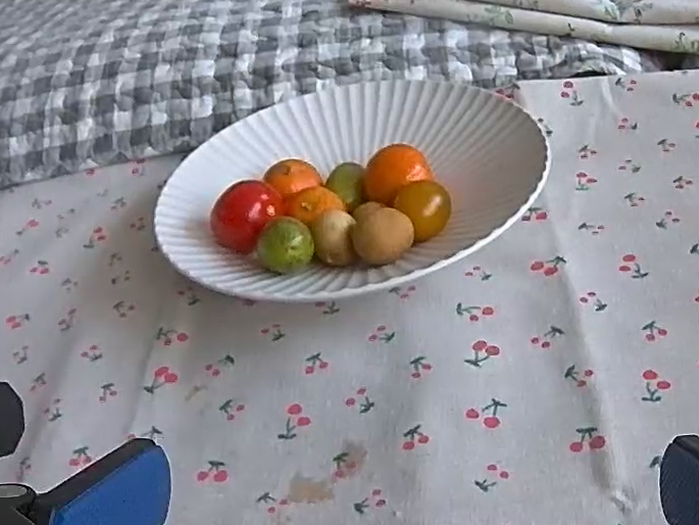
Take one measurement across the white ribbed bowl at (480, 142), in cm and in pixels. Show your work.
True size ≈ 21.1 cm
Edge pixels: (156, 234), (547, 146)
Size in pixels = √((547 - 156)² + (234 - 146)²) = 401 px
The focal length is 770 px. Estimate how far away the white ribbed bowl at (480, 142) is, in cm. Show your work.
Depth = focal length × true size / size in pixels = 770 × 21.1 / 401 = 40.5 cm
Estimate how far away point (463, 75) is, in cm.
51.0
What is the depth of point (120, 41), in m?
0.568
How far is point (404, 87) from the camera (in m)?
0.484
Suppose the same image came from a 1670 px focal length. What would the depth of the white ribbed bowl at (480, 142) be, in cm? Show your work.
Depth = focal length × true size / size in pixels = 1670 × 21.1 / 401 = 87.9 cm
